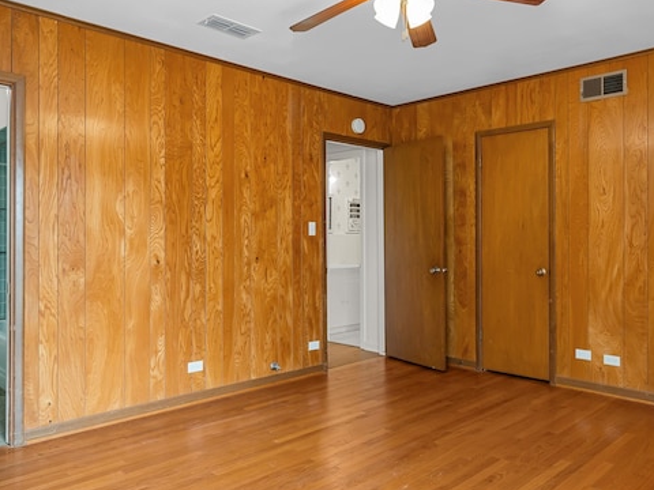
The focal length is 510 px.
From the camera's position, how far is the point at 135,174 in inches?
144

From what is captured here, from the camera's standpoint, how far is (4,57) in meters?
3.12

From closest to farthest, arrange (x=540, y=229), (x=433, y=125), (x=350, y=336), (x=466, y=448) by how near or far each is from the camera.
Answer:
1. (x=466, y=448)
2. (x=540, y=229)
3. (x=433, y=125)
4. (x=350, y=336)

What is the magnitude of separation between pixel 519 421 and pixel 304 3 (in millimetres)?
3063

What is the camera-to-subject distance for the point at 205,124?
4.01 meters

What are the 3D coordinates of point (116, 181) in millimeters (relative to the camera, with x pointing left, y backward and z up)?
(1442, -3559, 436)

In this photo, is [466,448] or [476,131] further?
[476,131]

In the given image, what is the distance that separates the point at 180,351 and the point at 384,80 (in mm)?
2897

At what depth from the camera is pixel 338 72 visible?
4.33 m

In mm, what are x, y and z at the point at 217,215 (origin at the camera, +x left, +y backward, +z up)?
(866, -4072, 233)

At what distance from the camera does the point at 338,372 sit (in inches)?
189

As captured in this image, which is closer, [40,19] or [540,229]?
[40,19]

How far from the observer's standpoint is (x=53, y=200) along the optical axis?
3292 millimetres

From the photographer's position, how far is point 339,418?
11.7 feet

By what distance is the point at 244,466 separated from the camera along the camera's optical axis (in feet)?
9.28

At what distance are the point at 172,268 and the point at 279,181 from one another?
4.05 ft

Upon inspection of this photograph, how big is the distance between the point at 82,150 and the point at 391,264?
3121 millimetres

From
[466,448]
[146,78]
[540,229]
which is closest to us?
[466,448]

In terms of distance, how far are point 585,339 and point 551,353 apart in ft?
1.03

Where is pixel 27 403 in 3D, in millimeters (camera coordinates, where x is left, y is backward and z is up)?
(1812, -3183, -965)

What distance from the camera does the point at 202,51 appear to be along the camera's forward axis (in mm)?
3866

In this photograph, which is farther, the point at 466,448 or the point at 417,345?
the point at 417,345

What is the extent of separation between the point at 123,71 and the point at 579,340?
4.10 meters
